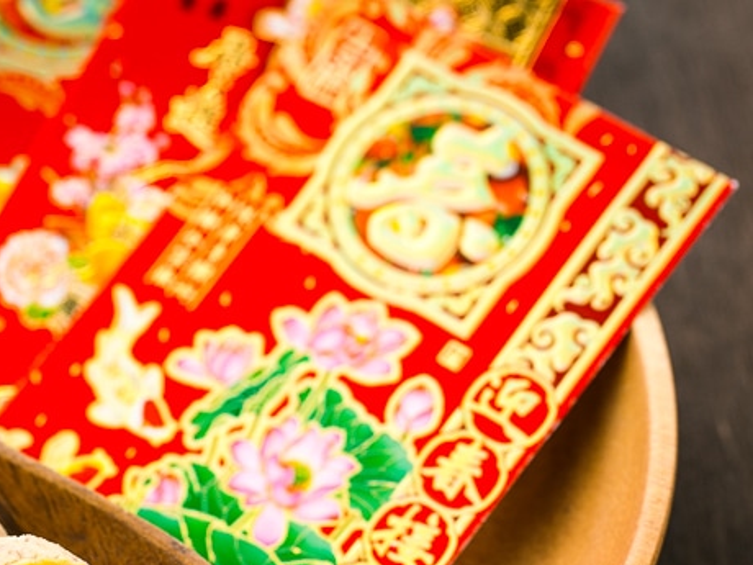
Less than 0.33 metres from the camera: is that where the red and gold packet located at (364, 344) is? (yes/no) No.
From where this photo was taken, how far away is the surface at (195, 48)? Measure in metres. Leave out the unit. 0.468
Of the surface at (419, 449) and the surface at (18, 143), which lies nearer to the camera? surface at (419, 449)
